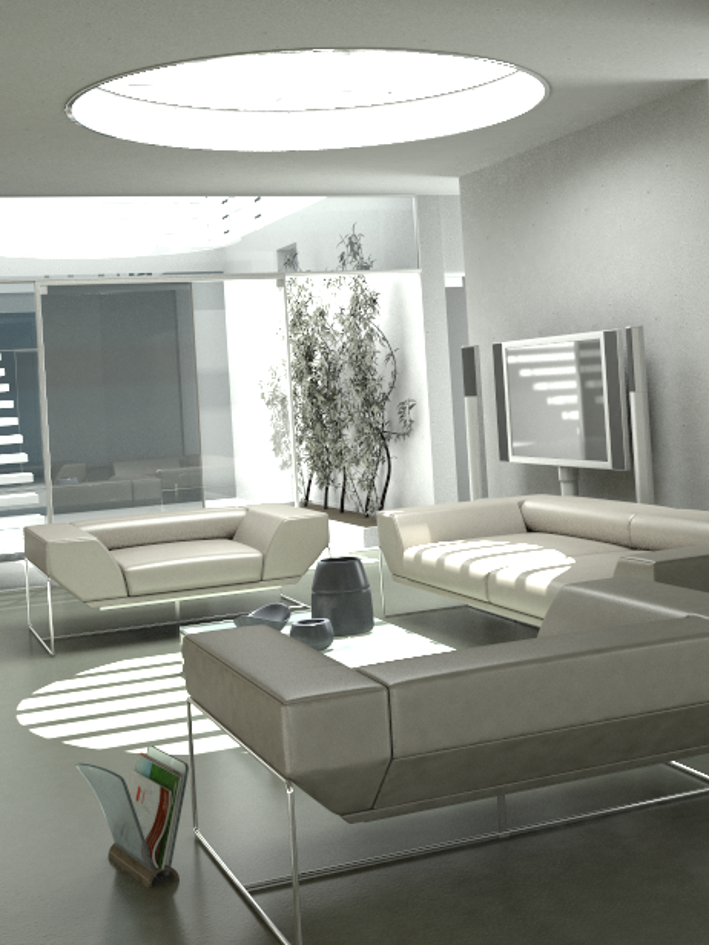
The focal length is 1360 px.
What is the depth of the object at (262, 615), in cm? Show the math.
Edge pixels: (235, 618), (288, 622)
True size ≈ 22.4 cm
Apparent size = √((288 − 235)² + (622 − 618)²) = 53 px
Distance from the camera = focal length × true size ÷ apparent size = 1360 × 22.4 ÷ 53 = 574.8 cm
